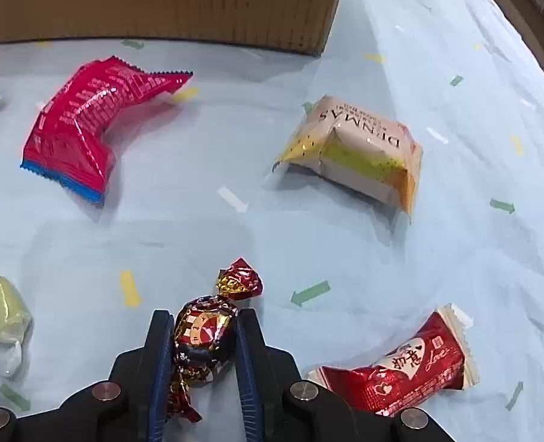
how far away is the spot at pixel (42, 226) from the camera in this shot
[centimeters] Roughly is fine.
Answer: Around 13 cm
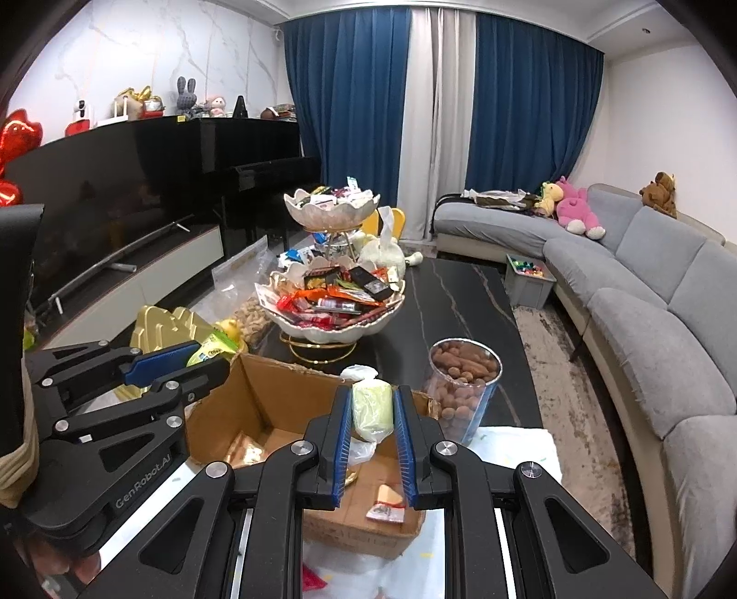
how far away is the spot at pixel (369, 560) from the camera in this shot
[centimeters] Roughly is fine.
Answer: Around 24 cm
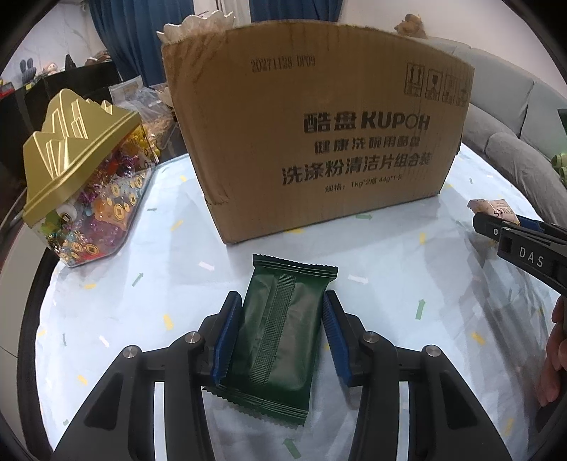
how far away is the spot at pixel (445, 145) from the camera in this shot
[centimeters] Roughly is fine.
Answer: Around 14 cm
